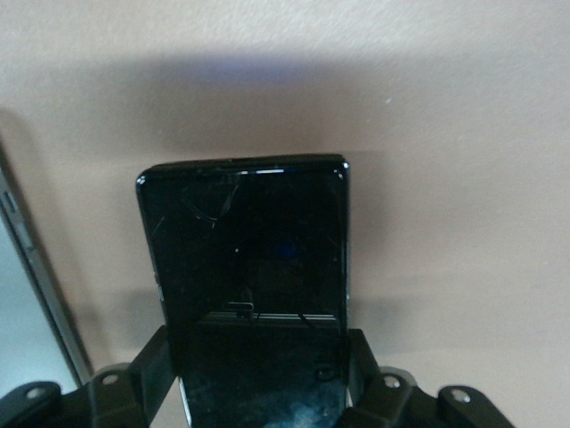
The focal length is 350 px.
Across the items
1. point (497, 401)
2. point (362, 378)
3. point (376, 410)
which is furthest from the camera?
point (497, 401)

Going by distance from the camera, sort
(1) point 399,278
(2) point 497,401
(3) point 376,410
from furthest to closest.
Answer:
(2) point 497,401, (1) point 399,278, (3) point 376,410

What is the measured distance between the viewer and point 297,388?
0.137 meters

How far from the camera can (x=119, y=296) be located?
0.489ft

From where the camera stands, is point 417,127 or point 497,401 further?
point 497,401

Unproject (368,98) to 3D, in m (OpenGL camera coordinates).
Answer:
(0.027, 0.039, -0.115)

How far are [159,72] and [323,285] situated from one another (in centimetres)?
9.1

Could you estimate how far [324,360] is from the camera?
0.434ft

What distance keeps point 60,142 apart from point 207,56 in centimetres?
6.3

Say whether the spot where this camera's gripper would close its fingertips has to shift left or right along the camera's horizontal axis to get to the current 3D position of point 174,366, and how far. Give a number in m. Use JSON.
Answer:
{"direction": "left", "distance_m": 0.036}

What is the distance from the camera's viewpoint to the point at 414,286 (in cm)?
14.4

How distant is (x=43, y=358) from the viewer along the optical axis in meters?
0.152

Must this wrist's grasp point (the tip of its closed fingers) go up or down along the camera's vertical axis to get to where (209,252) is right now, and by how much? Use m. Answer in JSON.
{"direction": "up", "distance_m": 0.047}

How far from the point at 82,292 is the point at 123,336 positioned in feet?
0.090

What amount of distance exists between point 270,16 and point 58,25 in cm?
6.7

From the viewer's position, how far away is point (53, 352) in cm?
15.1

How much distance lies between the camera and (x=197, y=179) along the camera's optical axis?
112 millimetres

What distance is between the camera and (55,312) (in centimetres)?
14.6

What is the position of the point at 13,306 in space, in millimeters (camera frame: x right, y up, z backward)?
(-113, -37, -141)

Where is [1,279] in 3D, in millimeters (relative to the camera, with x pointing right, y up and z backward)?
(-113, -25, -135)

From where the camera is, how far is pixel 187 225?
117mm

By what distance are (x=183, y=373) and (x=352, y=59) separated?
133 mm

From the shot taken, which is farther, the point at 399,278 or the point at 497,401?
the point at 497,401

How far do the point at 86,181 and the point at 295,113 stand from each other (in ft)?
0.268

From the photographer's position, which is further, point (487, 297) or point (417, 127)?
point (487, 297)

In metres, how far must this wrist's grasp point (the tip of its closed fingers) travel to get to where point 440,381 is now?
0.087

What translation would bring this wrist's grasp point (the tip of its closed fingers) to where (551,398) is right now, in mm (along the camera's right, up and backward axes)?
(141, -30, -4)
